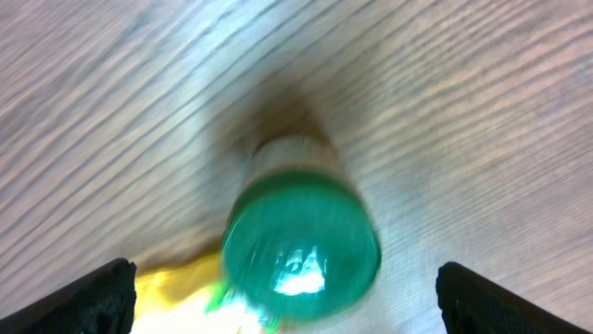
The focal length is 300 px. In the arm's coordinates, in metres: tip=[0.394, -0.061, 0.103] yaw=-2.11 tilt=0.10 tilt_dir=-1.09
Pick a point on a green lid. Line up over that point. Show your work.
Green lid: pixel (301, 250)
Where the gripper would land: (291, 247)
Offset right in the picture: about 0.004 m
Offset up in the picture: about -0.001 m
Picture right, in the arm's axes = (cos(yaw), sin(yaw)) = (cos(-2.11), sin(-2.11)) = (-0.513, -0.858)
Picture up, in the arm's axes = (-sin(yaw), cos(yaw)) = (0.858, -0.513)
Move = offset right * picture right + offset up * picture up = 0.004 * (-0.513, -0.858) + (-0.001) * (0.858, -0.513) = (-0.003, -0.003) m
New position = tip + move = (0.394, -0.061) + (-0.003, -0.003) = (0.391, -0.064) m
Length of the move = sqrt((-0.003)^2 + (-0.003)^2) = 0.004 m
Lined up to begin with (within 0.02 m)? 0.004 < 0.02, so yes
